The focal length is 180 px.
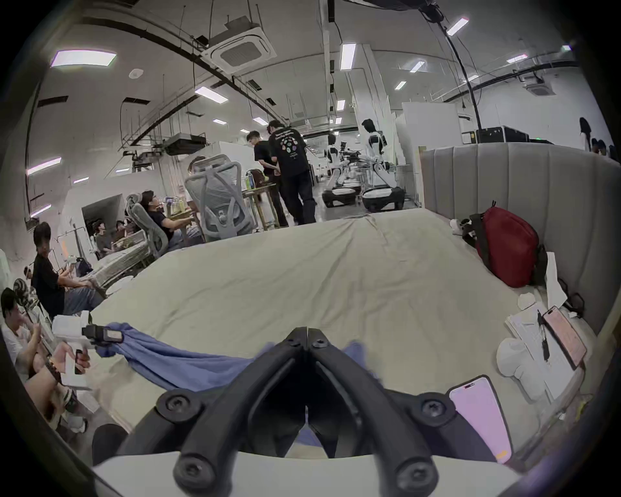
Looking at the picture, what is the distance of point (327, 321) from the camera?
362mm

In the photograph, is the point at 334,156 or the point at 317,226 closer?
the point at 317,226

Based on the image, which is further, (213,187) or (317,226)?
(213,187)

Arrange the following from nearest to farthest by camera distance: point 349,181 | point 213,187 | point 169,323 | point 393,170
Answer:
point 169,323, point 213,187, point 393,170, point 349,181

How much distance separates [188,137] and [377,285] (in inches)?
293.33

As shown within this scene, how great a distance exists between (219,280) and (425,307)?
65.4 cm

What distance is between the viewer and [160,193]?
535.7cm

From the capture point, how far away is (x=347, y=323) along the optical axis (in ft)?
1.13

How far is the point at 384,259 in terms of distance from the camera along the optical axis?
1.777 ft

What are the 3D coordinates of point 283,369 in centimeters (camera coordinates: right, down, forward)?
(-1.2, 5.5, 7.1)

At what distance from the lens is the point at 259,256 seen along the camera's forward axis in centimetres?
76.4

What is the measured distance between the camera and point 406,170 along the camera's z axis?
9.558 ft

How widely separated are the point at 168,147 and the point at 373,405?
25.044ft

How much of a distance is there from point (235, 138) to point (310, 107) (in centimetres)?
326.0

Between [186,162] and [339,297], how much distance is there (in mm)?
8195

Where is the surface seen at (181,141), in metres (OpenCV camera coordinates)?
(-4.452, -3.697, 4.642)

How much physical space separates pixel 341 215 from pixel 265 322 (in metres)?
2.84

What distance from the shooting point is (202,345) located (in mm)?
334

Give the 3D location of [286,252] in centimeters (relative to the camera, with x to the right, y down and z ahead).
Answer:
(-10.1, 1.4, 75.1)

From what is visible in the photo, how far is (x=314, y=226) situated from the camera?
3.395 ft

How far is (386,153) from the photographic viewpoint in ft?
9.32

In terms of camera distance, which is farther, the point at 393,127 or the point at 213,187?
the point at 393,127

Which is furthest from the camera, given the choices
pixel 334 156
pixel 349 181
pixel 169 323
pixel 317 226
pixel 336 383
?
pixel 349 181
